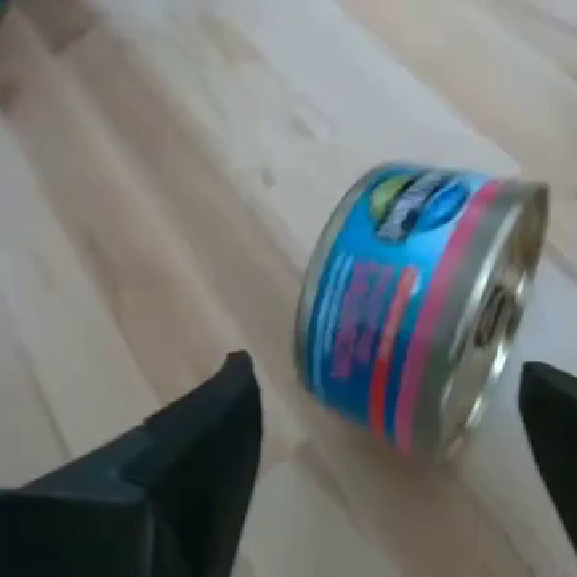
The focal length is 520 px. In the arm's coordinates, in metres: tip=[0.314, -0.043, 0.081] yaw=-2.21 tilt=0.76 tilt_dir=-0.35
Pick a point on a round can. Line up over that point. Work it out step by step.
Round can: pixel (425, 258)
Spot straight below the gripper: (413, 393)
Gap right in the image ≈ 0.005 m
Gap up in the image ≈ 0.030 m
Image right, in the arm's axes = (cos(yaw), sin(yaw)) = (cos(-2.21), sin(-2.21)) = (-0.597, -0.803)
Image up, in the arm's axes = (-sin(yaw), cos(yaw)) = (0.803, -0.597)
Move = gap right × image right + gap up × image up = 0.005 × (-0.597, -0.803) + 0.030 × (0.803, -0.597) = (0.021, -0.022) m
New position = tip + move = (0.314, -0.043) + (0.021, -0.022) = (0.335, -0.065) m
Distance to move = √(0.021² + (-0.022)²) = 0.030 m
Lined up before the move (within 0.02 m)? 0.030 ≥ 0.02, so no
